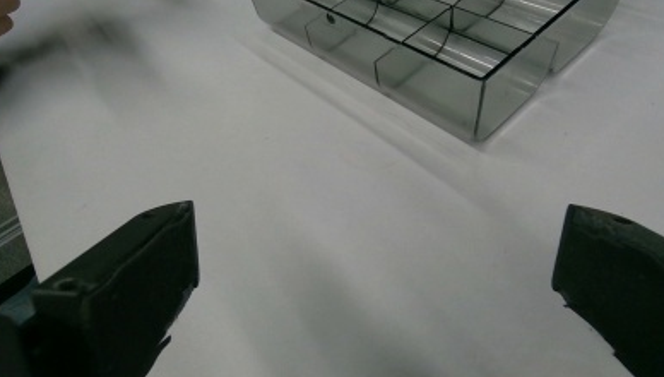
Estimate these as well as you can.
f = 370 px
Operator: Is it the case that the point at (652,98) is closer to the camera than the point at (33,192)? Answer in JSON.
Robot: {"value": true}
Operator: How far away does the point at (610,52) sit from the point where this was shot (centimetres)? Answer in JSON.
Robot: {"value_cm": 19.5}
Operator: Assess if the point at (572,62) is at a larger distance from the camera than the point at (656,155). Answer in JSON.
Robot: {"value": true}
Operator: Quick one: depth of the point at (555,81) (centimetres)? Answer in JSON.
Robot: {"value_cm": 19.1}
